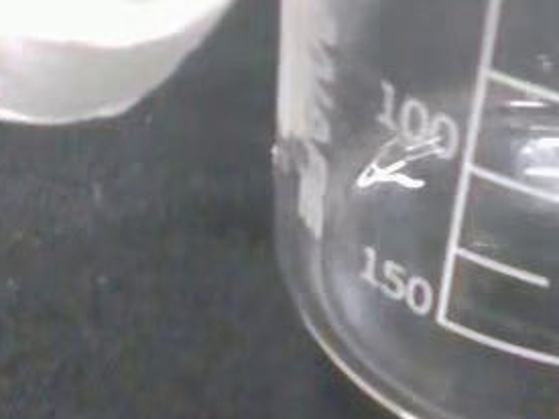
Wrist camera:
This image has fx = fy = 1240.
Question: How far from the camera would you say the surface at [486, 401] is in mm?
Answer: Depth: 127 mm.

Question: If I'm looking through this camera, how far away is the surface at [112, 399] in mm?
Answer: Approximately 133 mm.

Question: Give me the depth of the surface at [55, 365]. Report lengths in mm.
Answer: 137 mm or so.

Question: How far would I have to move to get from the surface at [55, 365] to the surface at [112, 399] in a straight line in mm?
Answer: Estimated: 8 mm.

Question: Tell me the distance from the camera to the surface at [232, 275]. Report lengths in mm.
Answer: The camera is 145 mm from the surface at [232, 275].

